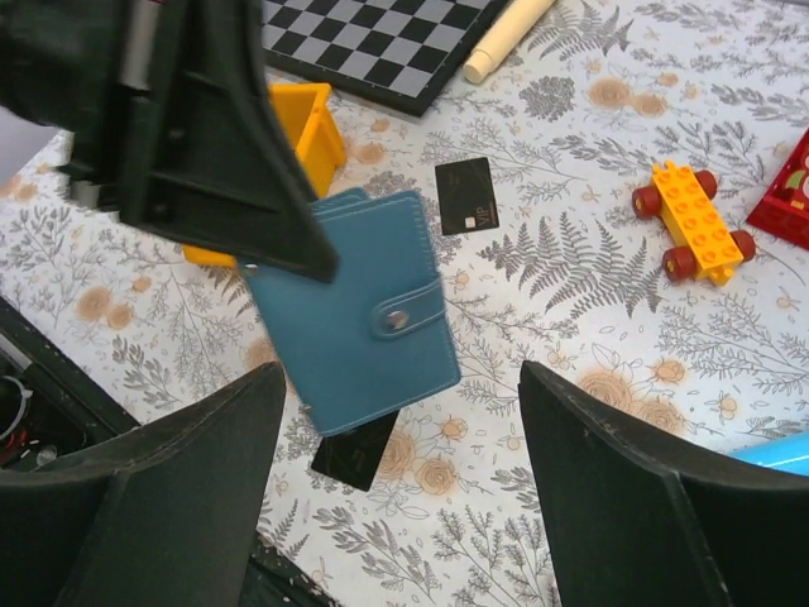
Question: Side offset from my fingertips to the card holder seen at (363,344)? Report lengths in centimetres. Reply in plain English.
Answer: Should be 1.8 cm left.

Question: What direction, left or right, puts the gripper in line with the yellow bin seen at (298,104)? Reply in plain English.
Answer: Left.

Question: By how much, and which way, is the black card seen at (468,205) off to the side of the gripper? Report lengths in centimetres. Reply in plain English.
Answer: It comes to 6.2 cm right.

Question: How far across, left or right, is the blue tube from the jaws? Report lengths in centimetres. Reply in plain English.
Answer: I'd say 24.7 cm right.

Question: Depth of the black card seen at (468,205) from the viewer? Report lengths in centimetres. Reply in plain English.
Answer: 47.7 cm.

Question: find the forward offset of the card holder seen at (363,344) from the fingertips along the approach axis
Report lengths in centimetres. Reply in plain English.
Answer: Around 5.4 cm to go.

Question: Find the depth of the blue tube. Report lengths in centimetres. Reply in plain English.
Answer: It's 31.6 cm away.

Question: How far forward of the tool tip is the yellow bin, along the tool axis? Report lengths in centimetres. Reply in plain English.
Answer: 38.8 cm in the pointing direction.

